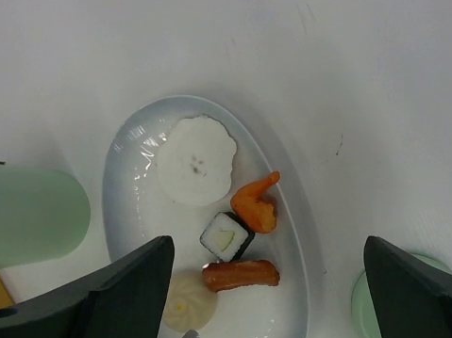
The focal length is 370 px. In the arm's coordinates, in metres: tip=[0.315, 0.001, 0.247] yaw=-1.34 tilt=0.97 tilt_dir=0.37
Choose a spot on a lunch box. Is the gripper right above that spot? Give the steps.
Lunch box: at (24, 226)
Where the gripper would land: (317, 234)
Error right in the image ~ -0.263 m
Error up in the image ~ 0.008 m
Image right, in the arm's axes = (cos(yaw), sin(yaw)) = (cos(-1.34), sin(-1.34)) = (0.229, -0.973)
Image up, in the arm's axes = (-sin(yaw), cos(yaw)) = (0.973, 0.229)
Move = error right * image right + error up * image up = -0.263 * (0.229, -0.973) + 0.008 * (0.973, 0.229) = (-0.052, 0.258) m
Target = tip + move = (0.315, 0.001) + (-0.052, 0.258) = (0.263, 0.259) m
Distance to move = sqrt((-0.052)**2 + 0.258**2) = 0.263 m
Lined up (within 0.02 m)? 0.263 >= 0.02, so no
